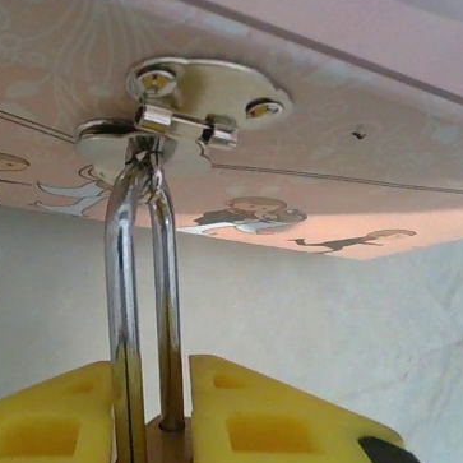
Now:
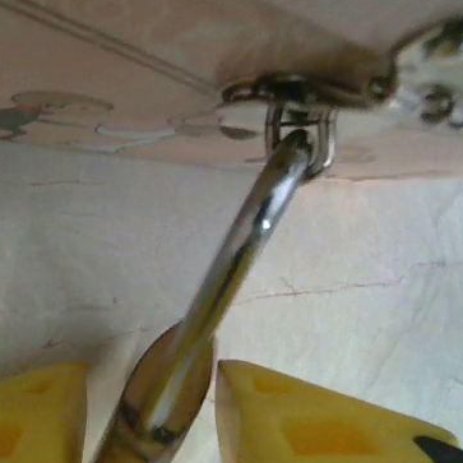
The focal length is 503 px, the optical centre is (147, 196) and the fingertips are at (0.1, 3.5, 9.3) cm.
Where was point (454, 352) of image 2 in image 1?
out of view
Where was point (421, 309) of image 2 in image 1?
[440, 396]
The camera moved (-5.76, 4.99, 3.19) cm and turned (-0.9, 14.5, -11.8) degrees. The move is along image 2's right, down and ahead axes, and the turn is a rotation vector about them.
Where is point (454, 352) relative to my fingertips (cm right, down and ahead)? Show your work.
In image 1: out of view, so can't triangulate
Depth by eye ≈ 20.0 cm
Right of the camera ≈ 12.4 cm
Down from the camera ≈ 6.3 cm
From the fingertips = (right, down, depth) - fingertips = (12.4, 6.3, 20.0) - (0.1, 3.5, 9.3) = (12.3, 2.8, 10.7) cm
Would closing now pinch that exact spot? no
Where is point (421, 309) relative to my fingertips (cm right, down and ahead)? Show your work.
In image 1: (440, 396)
Lens distortion: small
With the camera's turn undone = (440, 396) rotated by (0.9, -14.5, 11.8) degrees = (248, 407)
Disparity in x = 248 - 421 = -173 px
Pixels from centre = 248 - 147 = 101 px
Depth = (focal length * move right - pixels from centre * move ahead) / disparity = (503 * (-5.76) - 101 * 3.19) / (-173) = (-2897.28 - 322.19) / (-173) = -3219.47 / (-173) = 18.6 cm
Right of the camera ≈ 10.3 cm
Down from the camera ≈ 4.2 cm
From the fingertips = (right, down, depth) - fingertips = (10.3, 4.2, 18.6) - (0.1, 3.5, 9.3) = (10.2, 0.7, 9.3) cm
Would closing now pinch that exact spot? no
